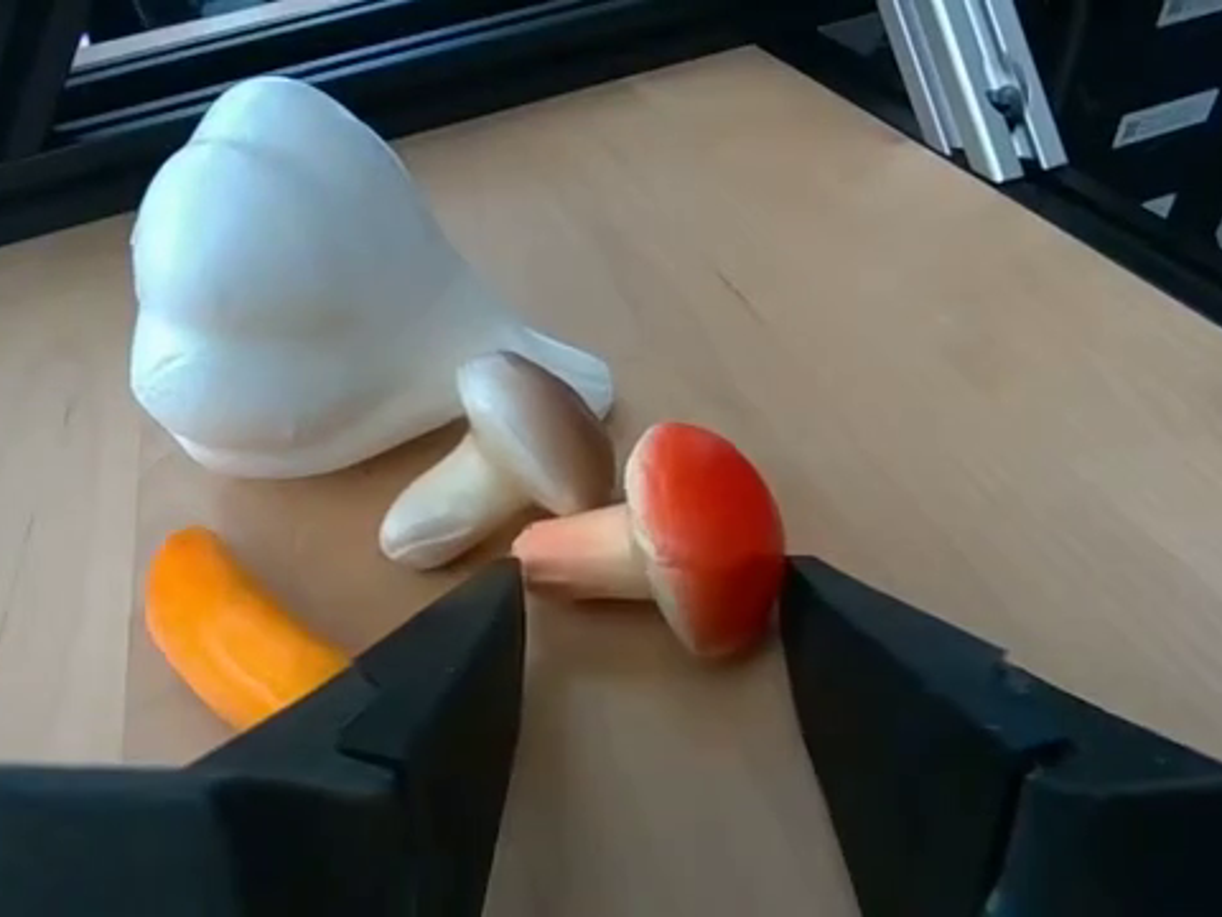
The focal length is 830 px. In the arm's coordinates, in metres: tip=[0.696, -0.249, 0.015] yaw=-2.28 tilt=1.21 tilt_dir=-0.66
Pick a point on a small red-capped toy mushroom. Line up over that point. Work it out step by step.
Small red-capped toy mushroom: pixel (683, 546)
Where the gripper would land: (655, 611)
Gap right in the image ≈ 0.004 m
Gap up in the image ≈ -0.005 m, ignoring height (the point only appears above the landing spot because of the viewpoint)
Image right, in the arm's axes = (cos(yaw), sin(yaw)) = (cos(-2.28), sin(-2.28)) = (-0.651, -0.759)
Image up, in the arm's axes = (-sin(yaw), cos(yaw)) = (0.759, -0.651)
Move = gap right * image right + gap up * image up = 0.004 * (-0.651, -0.759) + (-0.005) * (0.759, -0.651) = (-0.006, 0.000) m
Target = tip + move = (0.696, -0.249) + (-0.006, 0.000) = (0.690, -0.249) m
Length of the move = sqrt((-0.006)^2 + 0.000^2) = 0.006 m
Lined up to begin with (within 0.02 m)? 0.006 < 0.02, so yes
